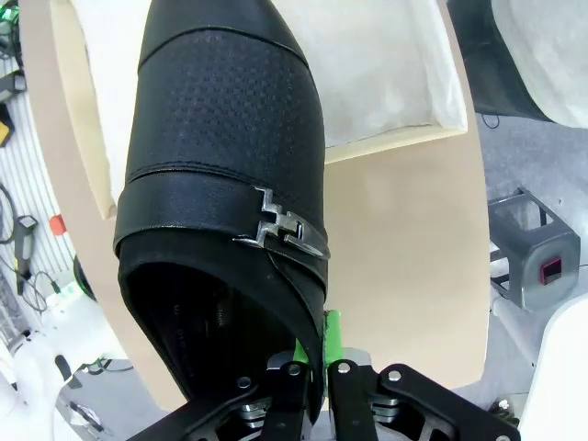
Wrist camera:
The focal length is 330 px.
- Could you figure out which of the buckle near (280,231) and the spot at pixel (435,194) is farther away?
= spot at pixel (435,194)
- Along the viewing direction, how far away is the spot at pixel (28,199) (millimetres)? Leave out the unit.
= 592
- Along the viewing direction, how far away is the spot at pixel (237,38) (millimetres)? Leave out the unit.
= 119
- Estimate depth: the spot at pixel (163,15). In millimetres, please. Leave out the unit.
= 126
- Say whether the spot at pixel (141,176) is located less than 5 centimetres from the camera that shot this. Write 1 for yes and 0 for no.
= 0
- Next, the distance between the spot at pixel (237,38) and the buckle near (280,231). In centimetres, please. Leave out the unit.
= 8.1
